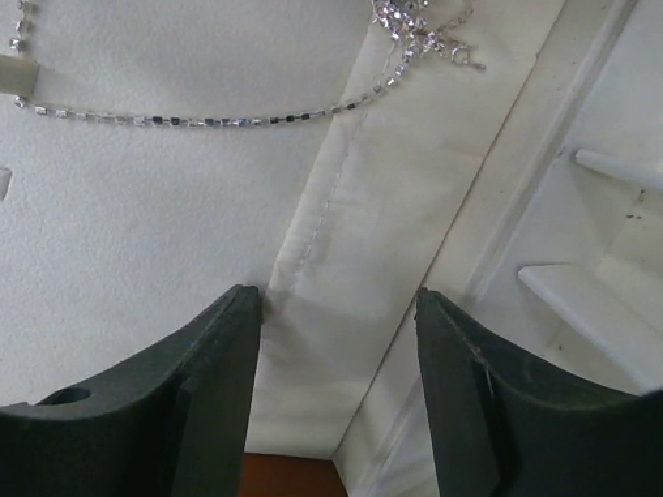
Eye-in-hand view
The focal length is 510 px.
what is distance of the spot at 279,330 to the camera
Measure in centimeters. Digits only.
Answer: 15.4
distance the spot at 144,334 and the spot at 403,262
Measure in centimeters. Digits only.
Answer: 7.7
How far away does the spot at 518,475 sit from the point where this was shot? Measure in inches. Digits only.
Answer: 2.6
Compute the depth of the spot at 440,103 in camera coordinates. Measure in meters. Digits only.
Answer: 0.136
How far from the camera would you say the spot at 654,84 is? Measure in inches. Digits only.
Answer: 5.6
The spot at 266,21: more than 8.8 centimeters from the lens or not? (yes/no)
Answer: Yes
